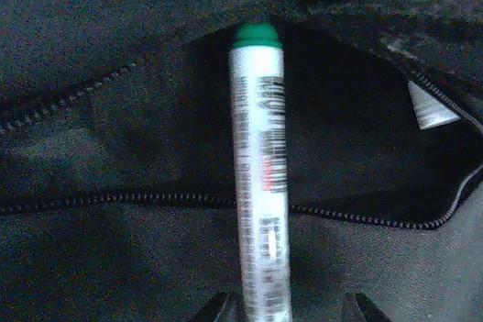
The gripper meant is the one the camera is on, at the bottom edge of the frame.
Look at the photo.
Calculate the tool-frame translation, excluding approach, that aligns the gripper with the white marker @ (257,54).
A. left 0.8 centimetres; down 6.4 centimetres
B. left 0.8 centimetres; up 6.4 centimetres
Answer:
B
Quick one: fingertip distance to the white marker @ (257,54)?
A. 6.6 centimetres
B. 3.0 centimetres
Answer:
A
